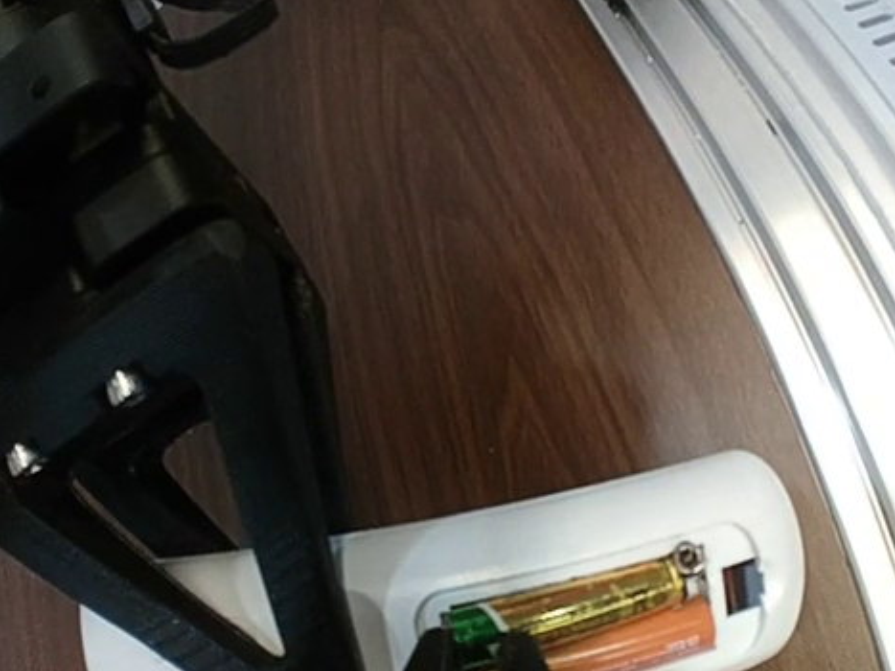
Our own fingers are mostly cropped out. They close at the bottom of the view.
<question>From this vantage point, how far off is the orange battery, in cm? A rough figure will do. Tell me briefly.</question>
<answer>10 cm, roughly.</answer>
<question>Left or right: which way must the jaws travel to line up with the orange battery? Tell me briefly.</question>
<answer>Looks like right.</answer>
